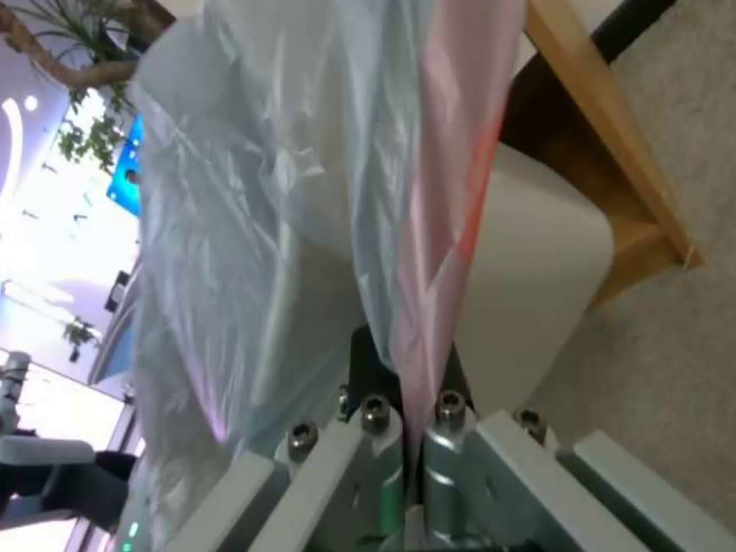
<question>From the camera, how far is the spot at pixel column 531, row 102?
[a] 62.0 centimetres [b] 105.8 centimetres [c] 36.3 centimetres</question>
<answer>a</answer>
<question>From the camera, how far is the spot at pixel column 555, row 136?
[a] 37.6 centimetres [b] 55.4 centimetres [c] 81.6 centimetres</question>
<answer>b</answer>
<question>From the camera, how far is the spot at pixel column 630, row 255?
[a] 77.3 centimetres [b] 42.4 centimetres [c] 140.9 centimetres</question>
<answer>b</answer>
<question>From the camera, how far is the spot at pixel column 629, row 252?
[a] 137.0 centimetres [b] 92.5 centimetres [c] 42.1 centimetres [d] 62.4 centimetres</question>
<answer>c</answer>
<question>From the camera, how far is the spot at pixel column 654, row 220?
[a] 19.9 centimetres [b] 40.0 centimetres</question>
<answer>b</answer>
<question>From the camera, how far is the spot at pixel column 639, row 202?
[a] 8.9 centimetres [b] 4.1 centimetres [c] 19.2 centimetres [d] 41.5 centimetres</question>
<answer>d</answer>
